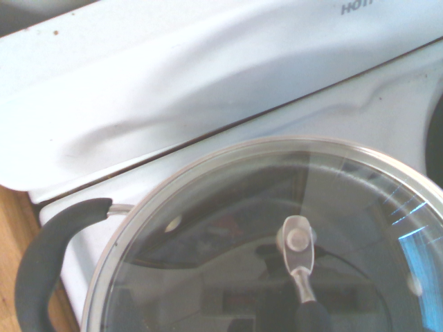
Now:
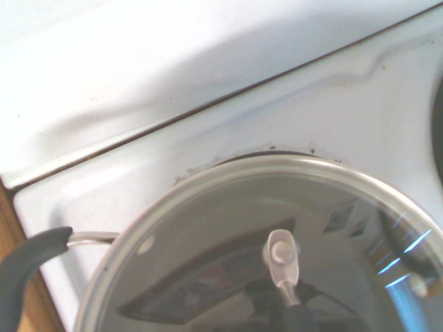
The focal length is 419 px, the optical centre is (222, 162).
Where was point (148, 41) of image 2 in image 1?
[167, 75]
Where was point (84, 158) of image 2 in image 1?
[104, 177]
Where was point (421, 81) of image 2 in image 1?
[416, 111]
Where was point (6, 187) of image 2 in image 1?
[33, 202]
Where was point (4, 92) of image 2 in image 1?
[41, 117]
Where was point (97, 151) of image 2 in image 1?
[116, 171]
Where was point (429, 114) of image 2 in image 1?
[423, 142]
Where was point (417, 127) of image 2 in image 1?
[411, 154]
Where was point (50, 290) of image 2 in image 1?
[70, 298]
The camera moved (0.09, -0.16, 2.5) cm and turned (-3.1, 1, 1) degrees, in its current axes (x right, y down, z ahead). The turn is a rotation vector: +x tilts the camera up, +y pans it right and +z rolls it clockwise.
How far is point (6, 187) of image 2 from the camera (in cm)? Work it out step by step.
Same point in image 1: (33, 202)
Lens distortion: small
Without the rotation = (33, 202) rotated by (3.1, -1, -1) degrees = (25, 183)
Disparity in x = 25 - 6 = 19 px
Pixels from centre = 25 - 222 = -197 px
Depth = (focal length * move right - pixels from centre * move ahead) / disparity = (419 * 0.09 - (-197) * 2.5) / 19 = (37.71 - (-492.5)) / 19 = 530.21 / 19 = 27.9 cm
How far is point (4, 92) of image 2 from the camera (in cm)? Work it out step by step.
Same point in image 1: (41, 117)
Lens distortion: small
Without the rotation = (41, 117) rotated by (3.1, -1, -1) degrees = (30, 97)
Disparity in x = 30 - 4 = 26 px
Pixels from centre = 30 - 222 = -192 px
Depth = (focal length * move right - pixels from centre * move ahead) / disparity = (419 * 0.09 - (-192) * 2.5) / 26 = (37.71 - (-480)) / 26 = 517.71 / 26 = 19.9 cm
